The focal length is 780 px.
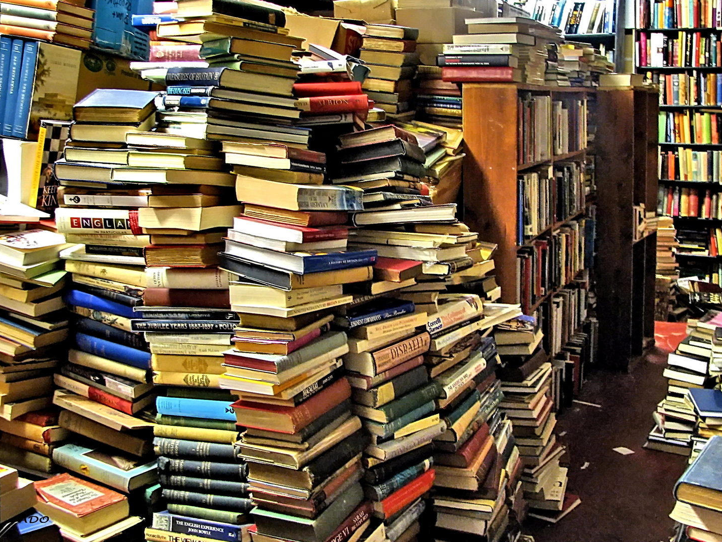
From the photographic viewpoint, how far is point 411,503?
2.35m

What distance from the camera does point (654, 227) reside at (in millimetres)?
5335

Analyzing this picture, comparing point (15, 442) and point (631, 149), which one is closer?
point (15, 442)

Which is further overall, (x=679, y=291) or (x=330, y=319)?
(x=679, y=291)

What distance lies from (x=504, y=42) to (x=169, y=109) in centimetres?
161

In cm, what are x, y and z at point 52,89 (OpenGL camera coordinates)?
(-114, 67, -288)

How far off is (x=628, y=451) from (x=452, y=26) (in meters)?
2.16

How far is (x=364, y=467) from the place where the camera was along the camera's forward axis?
87.8 inches

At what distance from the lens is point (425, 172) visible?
255 cm

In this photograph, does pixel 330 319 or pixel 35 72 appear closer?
pixel 330 319

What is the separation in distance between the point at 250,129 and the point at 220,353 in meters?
0.64

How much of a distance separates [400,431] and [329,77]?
112cm

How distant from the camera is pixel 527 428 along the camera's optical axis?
10.1 ft

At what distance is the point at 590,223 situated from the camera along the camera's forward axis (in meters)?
4.73

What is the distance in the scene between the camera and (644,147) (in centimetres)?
508

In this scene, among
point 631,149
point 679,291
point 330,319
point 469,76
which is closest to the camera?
point 330,319

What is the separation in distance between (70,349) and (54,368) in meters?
0.11

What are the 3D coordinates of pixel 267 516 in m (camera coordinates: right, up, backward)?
(-0.25, -0.66, -2.08)

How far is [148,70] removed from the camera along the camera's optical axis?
2.34m

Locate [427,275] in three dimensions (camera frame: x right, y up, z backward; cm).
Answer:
(21, -2, -244)

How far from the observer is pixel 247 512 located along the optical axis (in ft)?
7.26

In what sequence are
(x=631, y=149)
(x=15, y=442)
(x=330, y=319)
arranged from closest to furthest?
(x=330, y=319), (x=15, y=442), (x=631, y=149)

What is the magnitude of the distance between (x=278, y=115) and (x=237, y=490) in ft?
3.54
